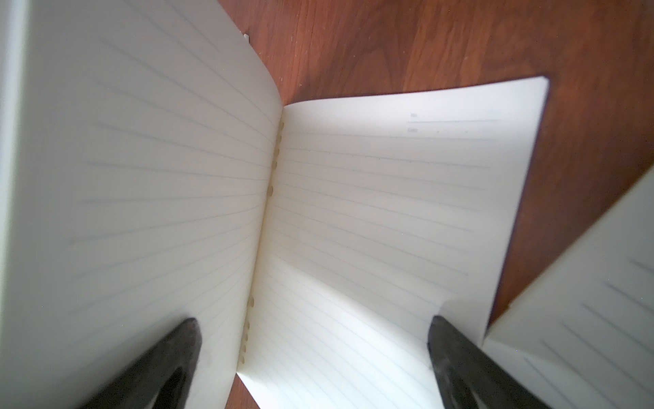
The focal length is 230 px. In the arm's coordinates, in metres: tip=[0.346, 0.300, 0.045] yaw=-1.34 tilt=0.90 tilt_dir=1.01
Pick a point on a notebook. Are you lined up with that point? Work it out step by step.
Notebook: at (312, 223)
Where the gripper would land, going straight down: (361, 310)
Error right in the picture ≈ -0.035 m
Error up in the picture ≈ 0.043 m
Picture right, in the arm's axes = (cos(yaw), sin(yaw)) = (cos(-1.34), sin(-1.34)) = (0.229, -0.973)
Picture up, in the arm's axes = (-sin(yaw), cos(yaw)) = (0.973, 0.229)
Move = error right × picture right + error up × picture up = -0.035 × (0.229, -0.973) + 0.043 × (0.973, 0.229) = (0.034, 0.044) m
Goal = tip + move = (0.346, 0.300) + (0.034, 0.044) = (0.380, 0.344) m
Length of the move = √(0.034² + 0.044²) = 0.056 m
Lined up (within 0.02 m)? 0.056 ≥ 0.02, so no
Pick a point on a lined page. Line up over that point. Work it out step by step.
Lined page: at (571, 339)
Where the gripper would land, going straight down: (361, 310)
Error right in the picture ≈ 0.075 m
Error up in the picture ≈ 0.008 m (measured in the arm's xy plane; from this camera angle, the point appears below the landing spot)
Picture right, in the arm's axes = (cos(yaw), sin(yaw)) = (cos(-1.34), sin(-1.34)) = (0.229, -0.973)
Picture up, in the arm's axes = (-sin(yaw), cos(yaw)) = (0.973, 0.229)
Move = error right × picture right + error up × picture up = 0.075 × (0.229, -0.973) + 0.008 × (0.973, 0.229) = (0.025, -0.071) m
Goal = tip + move = (0.346, 0.300) + (0.025, -0.071) = (0.371, 0.229) m
Length of the move = √(0.025² + (-0.071)²) = 0.075 m
Lined up to begin with (within 0.02 m)? 0.075 ≥ 0.02, so no
